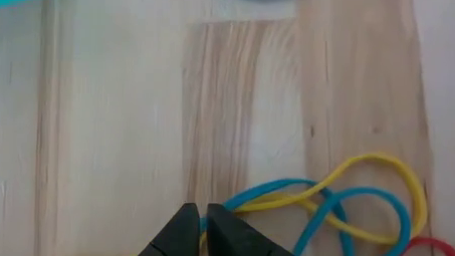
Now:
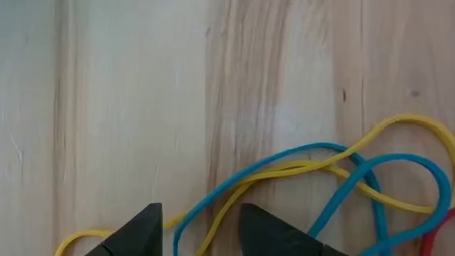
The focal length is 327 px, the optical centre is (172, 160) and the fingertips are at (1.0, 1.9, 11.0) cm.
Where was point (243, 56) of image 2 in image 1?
[218, 93]
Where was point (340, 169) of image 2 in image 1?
[312, 203]
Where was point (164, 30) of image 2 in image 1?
[143, 69]
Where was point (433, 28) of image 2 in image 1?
[390, 70]
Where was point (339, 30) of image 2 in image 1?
[307, 70]
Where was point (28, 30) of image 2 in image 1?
[12, 68]
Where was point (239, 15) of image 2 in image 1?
[214, 56]
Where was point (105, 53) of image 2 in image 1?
[87, 90]
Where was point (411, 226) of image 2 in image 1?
out of view
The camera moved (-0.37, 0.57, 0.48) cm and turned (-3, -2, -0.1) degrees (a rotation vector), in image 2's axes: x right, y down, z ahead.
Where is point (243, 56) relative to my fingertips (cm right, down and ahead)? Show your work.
Match in image 1: (218, 93)
Lens distortion: small
With the camera's turn undone = (218, 93) rotated by (3, 2, 0.1) degrees = (230, 75)
Shift in y = 75 - 56 = 19 px
Pixels from centre = 75 - 160 = -85 px
Depth = (focal length × move down - pixels from centre × move ahead) / shift = (327 × 0.57 - (-85) × 0.48) / 19 = (186.39 - (-40.8)) / 19 = 227.19 / 19 = 12.0 cm
Right of the camera = (x - centre x) × depth / focal length = (243 - 172) × 12.0 / 327 = 2.6 cm
Down from the camera = (y - centre y) × depth / focal length = (56 - 160) × 12.0 / 327 = -3.8 cm
Offset = (right, down, depth) - fingertips = (2.6, -3.8, 12.0) - (1.0, 1.9, 11.0) = (1.6, -5.7, 1.0) cm
Would the fingertips close on that exact spot? no
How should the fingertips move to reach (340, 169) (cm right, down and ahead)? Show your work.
Match in image 1: (312, 203)
Lens distortion: small
With the camera's turn undone = (312, 203) rotated by (3, 2, 0.1) degrees = (325, 186)
Shift in y = 186 - 169 = 17 px
Pixels from centre = 186 - 160 = 26 px
Depth = (focal length × move down - pixels from centre × move ahead) / shift = (327 × 0.57 - 26 × 0.48) / 17 = (186.39 - 12.48) / 17 = 173.91 / 17 = 10.2 cm
Right of the camera = (x - centre x) × depth / focal length = (340 - 172) × 10.2 / 327 = 5.2 cm
Down from the camera = (y - centre y) × depth / focal length = (169 - 160) × 10.2 / 327 = 0.3 cm
Offset = (right, down, depth) - fingertips = (5.2, 0.3, 10.2) - (1.0, 1.9, 11.0) = (4.2, -1.6, -0.8) cm
Would the fingertips close on that exact spot? maybe
